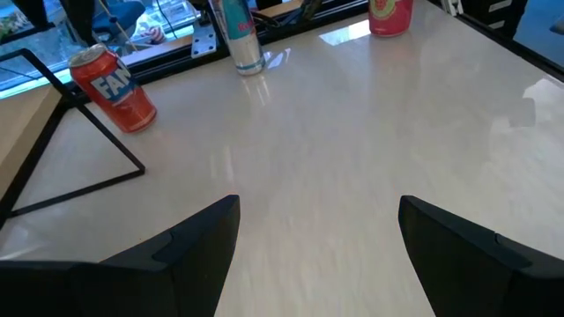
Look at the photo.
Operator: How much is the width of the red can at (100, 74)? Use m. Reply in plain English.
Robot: The estimated width of the red can at (100, 74) is 0.061m.
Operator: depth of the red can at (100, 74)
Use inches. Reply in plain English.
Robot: The red can at (100, 74) appears at a camera distance of 14.6in.
